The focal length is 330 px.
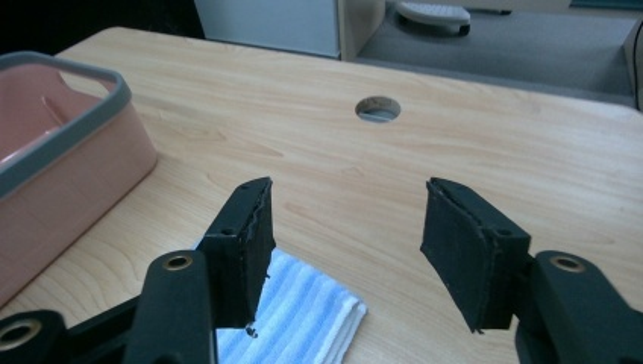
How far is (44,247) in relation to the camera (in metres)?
0.253

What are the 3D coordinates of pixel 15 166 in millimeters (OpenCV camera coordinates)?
(-202, -10, 217)

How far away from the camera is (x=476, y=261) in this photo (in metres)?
0.073

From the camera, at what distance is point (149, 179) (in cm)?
32.0

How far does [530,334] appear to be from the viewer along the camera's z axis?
6.5 cm

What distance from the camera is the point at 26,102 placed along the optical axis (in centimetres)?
35.9

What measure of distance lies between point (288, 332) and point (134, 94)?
386mm

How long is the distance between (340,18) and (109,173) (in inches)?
51.06

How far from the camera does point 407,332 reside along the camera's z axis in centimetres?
20.5

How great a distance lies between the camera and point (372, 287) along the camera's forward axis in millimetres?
227

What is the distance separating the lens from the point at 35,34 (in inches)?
46.34

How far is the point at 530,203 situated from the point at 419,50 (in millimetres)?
1494

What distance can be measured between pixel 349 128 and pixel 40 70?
329mm

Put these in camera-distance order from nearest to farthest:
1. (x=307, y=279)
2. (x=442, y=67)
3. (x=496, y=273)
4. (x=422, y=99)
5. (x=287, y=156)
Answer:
(x=496, y=273) < (x=307, y=279) < (x=287, y=156) < (x=422, y=99) < (x=442, y=67)

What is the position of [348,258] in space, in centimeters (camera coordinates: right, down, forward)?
(2.0, 5.7, 24.3)

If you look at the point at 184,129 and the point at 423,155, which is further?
the point at 184,129

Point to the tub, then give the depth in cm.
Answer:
[69,166], 24.7 cm

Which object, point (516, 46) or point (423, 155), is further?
point (516, 46)
